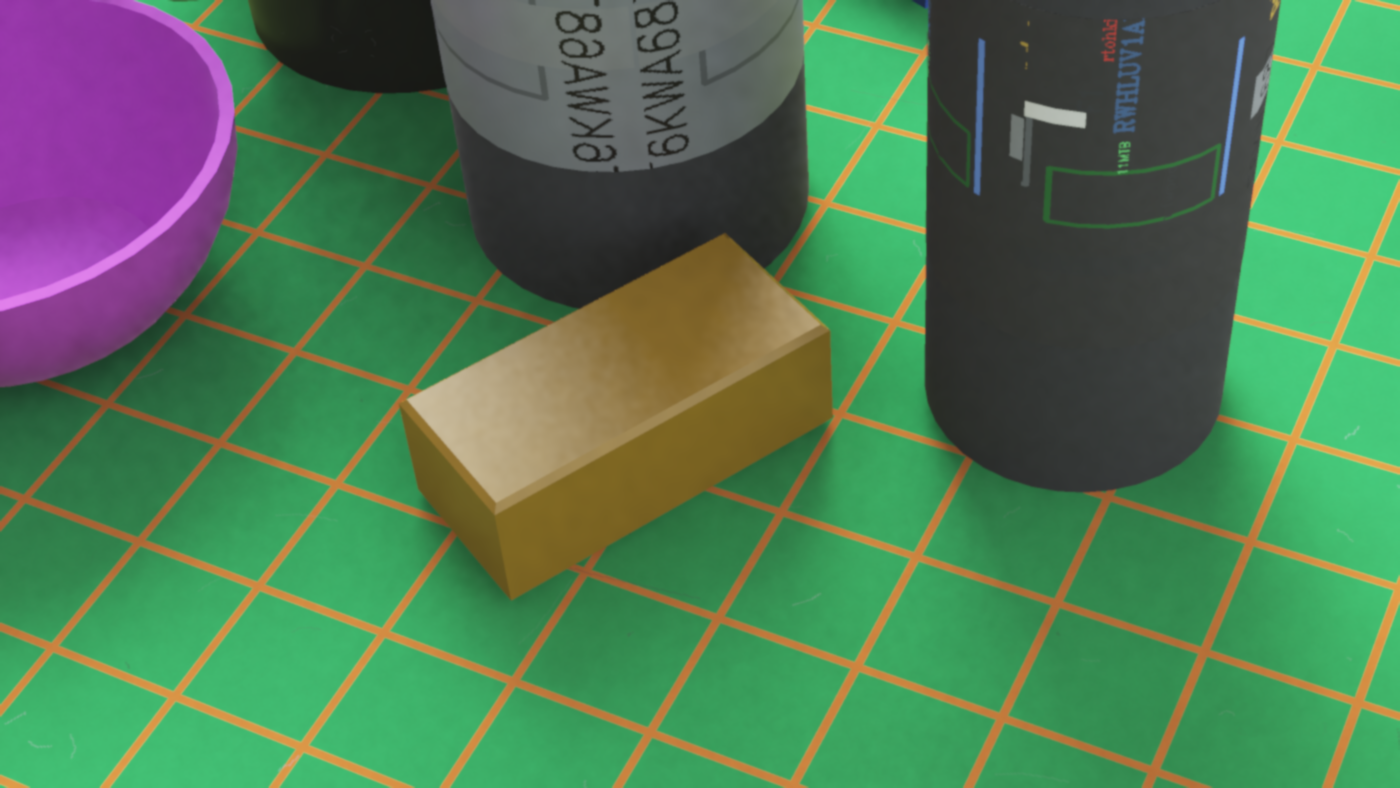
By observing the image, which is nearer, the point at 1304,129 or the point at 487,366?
the point at 487,366

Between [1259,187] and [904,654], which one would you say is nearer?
[904,654]

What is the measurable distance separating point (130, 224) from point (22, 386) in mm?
48

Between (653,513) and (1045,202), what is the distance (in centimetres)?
10.2

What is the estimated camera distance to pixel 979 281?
1.403 feet

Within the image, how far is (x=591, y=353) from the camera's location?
452 millimetres

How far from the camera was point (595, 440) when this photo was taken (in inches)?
17.17

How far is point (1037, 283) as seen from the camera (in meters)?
0.419

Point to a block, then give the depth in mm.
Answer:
(618,412), 441 mm

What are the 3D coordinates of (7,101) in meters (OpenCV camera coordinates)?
(-0.155, -0.066, 0.526)

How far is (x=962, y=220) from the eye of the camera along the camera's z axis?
1.384ft

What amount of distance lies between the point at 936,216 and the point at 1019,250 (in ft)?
0.075

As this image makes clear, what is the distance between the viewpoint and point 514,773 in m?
0.420

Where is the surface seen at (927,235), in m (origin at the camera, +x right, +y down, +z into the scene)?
(0.043, -0.030, 0.445)

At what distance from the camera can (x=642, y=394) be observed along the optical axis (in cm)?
44.4

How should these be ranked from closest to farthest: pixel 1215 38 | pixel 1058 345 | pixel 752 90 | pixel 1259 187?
pixel 1215 38 < pixel 1058 345 < pixel 752 90 < pixel 1259 187

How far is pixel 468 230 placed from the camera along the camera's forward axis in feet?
1.704

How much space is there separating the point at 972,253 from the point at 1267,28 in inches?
2.62
